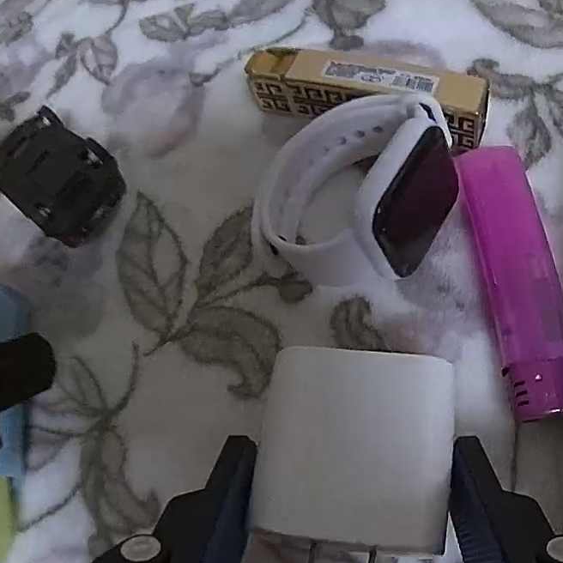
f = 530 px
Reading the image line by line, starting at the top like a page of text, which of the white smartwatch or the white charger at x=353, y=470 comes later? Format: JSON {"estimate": "the white charger"}
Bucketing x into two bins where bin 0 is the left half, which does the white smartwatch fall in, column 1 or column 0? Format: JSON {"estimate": "column 1"}
